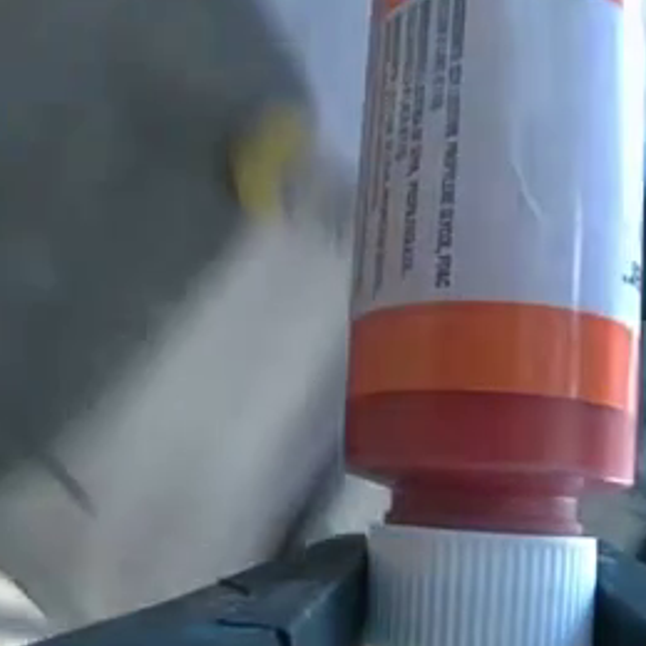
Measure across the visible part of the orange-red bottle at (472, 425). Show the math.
Physical size: about 3.5 cm
Edges: (349, 420), (634, 433)
Size in the image = sqrt((634 - 349)^2 + (433 - 420)^2) = 285 px
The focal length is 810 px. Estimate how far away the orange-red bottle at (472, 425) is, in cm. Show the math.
Distance = focal length * physical size / size in the image = 810 * 3.5 / 285 = 9.9 cm
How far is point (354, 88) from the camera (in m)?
0.31
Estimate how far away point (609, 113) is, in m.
0.10
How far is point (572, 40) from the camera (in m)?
0.10
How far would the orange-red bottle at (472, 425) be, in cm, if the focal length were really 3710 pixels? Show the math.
Distance = focal length * physical size / size in the image = 3710 * 3.5 / 285 = 45.6 cm
